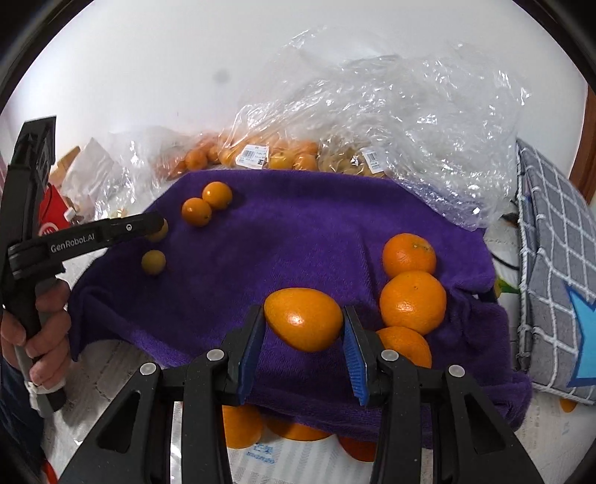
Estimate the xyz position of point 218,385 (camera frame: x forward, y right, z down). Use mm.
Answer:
(64, -28, 44)

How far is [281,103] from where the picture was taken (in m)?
0.305

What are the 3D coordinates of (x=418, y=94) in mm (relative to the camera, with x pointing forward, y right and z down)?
(186, 130, -178)

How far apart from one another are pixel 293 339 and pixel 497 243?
0.242 metres

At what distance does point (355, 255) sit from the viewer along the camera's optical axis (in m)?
0.184

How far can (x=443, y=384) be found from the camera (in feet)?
0.193

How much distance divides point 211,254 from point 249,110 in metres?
0.268

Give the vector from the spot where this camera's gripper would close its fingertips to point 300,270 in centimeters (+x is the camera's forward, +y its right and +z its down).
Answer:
(5.1, -0.3, -2.3)

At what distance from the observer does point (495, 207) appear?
150 millimetres

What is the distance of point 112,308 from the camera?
0.148 meters

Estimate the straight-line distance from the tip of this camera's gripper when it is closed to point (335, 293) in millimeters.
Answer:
40

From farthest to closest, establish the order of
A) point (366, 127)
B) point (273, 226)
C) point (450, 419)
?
point (366, 127)
point (273, 226)
point (450, 419)

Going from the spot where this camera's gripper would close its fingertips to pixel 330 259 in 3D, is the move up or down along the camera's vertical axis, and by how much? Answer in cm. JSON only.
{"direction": "up", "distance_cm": 3.2}

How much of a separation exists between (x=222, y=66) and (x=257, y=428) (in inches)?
19.47

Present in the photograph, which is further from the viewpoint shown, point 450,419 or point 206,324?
point 206,324

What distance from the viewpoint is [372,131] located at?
9.41 inches

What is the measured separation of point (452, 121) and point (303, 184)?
182 mm

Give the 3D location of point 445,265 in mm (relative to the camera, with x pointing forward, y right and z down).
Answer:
(156, 112, 10)

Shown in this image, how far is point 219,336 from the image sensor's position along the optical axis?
14.4 centimetres

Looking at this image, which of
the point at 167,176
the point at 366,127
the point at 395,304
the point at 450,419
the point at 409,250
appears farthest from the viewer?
the point at 167,176

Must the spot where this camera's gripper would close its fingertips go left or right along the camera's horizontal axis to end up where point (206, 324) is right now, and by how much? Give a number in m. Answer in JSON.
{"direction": "left", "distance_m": 0.071}

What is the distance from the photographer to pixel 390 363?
7.0cm

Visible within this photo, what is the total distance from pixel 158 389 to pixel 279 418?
0.079m

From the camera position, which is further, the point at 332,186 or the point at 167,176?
the point at 167,176

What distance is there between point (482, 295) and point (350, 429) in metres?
0.122

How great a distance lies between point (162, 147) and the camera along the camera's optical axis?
0.298 meters

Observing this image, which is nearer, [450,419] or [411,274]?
[450,419]
